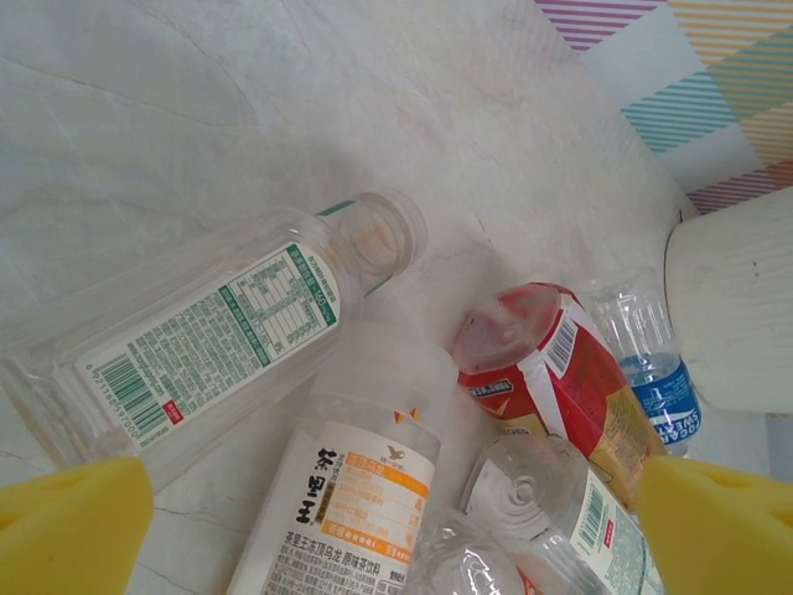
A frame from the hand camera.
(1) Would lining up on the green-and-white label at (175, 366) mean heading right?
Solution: nope
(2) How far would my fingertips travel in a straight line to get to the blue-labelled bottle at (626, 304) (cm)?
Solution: 28.2 centimetres
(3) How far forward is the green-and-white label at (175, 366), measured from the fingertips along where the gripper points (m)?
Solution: 0.038 metres
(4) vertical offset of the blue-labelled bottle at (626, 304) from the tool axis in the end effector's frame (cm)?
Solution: 7.3 centimetres down
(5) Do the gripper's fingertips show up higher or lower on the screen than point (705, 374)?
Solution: lower
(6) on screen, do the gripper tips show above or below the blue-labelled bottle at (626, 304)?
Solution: below
